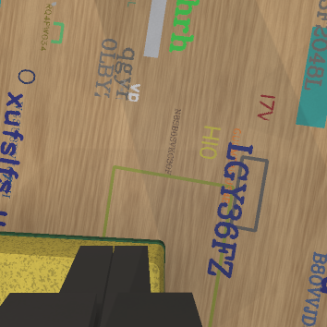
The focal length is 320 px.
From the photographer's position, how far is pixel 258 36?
169 millimetres

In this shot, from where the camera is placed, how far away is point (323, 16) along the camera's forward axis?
6.51 inches

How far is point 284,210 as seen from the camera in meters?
0.176

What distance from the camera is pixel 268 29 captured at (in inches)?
6.62

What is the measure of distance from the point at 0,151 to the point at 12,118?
0.069 ft

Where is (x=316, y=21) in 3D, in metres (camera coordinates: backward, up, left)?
(-0.166, 0.072, -0.077)

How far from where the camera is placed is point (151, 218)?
182 millimetres

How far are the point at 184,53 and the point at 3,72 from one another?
10.6 cm

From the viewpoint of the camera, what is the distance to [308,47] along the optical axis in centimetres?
16.7

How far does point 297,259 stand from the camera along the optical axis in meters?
0.177

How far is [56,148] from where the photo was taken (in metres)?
0.183

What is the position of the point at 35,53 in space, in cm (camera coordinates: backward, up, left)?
(-18.0, 6.3, 7.4)

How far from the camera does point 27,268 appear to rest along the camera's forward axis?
152 millimetres

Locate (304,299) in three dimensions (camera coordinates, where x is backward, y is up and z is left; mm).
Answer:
(-179, -70, -73)
